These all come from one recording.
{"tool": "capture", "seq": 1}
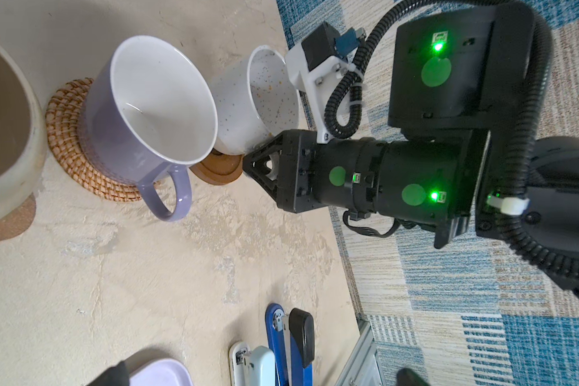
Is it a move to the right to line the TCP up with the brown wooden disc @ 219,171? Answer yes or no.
no

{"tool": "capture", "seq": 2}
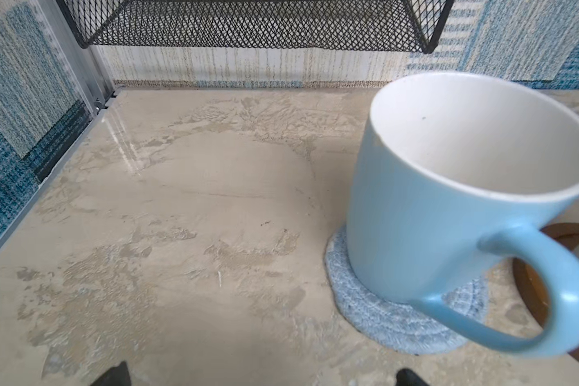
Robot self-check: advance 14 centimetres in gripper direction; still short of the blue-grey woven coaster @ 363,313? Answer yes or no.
no

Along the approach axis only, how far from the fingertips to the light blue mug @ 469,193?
~2.2 centimetres

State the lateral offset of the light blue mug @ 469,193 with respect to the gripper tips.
right by 6.9 centimetres

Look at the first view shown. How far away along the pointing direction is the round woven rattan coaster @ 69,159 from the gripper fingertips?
~16.7 centimetres

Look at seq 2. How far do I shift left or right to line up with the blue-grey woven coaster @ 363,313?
right by 6.6 centimetres

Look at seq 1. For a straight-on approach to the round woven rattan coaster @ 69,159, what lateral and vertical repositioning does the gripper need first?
left by 15.4 centimetres; up by 3.2 centimetres

